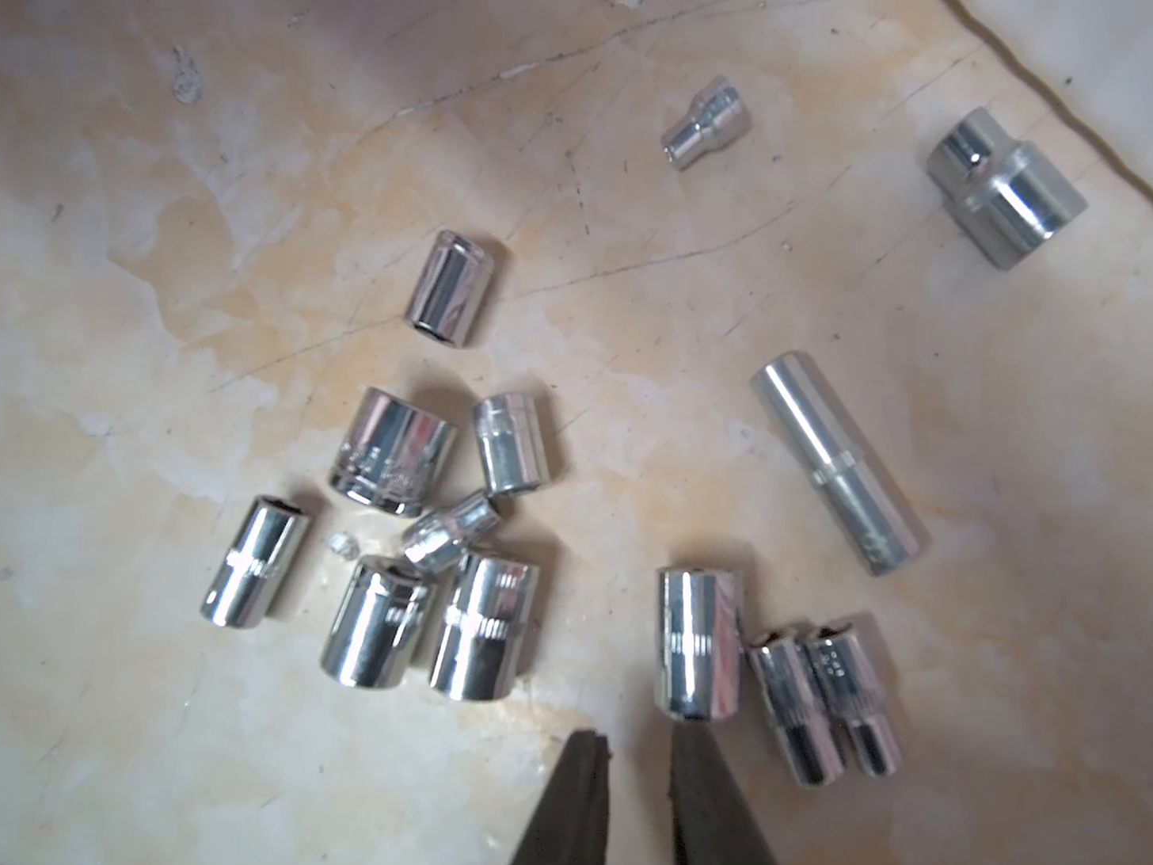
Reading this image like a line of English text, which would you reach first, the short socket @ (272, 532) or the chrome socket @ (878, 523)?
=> the short socket
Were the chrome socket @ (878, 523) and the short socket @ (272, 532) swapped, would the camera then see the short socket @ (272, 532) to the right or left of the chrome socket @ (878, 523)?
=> right
